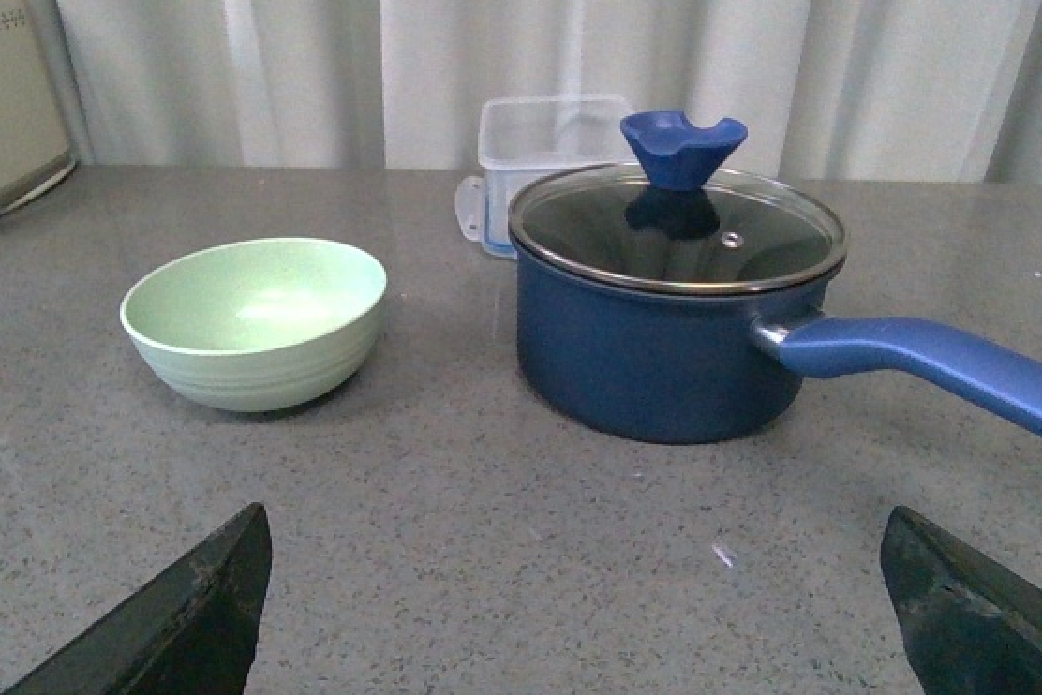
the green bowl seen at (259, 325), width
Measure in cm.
Roughly 12.4 cm
